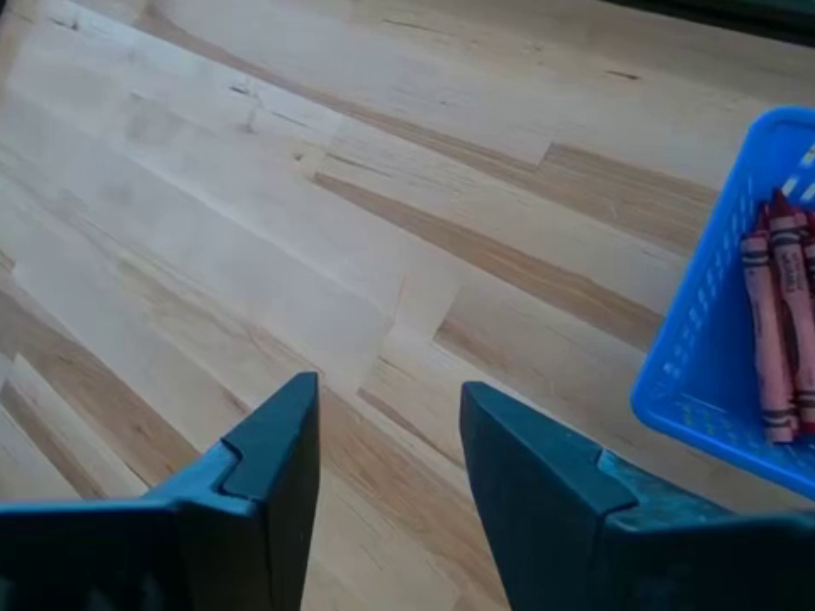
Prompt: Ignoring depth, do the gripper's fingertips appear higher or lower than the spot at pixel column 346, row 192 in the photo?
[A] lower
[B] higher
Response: A

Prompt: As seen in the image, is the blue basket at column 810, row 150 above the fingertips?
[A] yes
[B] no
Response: A

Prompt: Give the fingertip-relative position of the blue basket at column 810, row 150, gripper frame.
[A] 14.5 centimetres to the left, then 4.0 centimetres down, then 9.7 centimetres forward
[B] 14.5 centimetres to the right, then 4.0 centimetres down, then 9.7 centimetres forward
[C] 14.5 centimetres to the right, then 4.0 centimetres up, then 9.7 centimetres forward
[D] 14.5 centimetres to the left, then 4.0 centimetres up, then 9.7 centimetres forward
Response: C

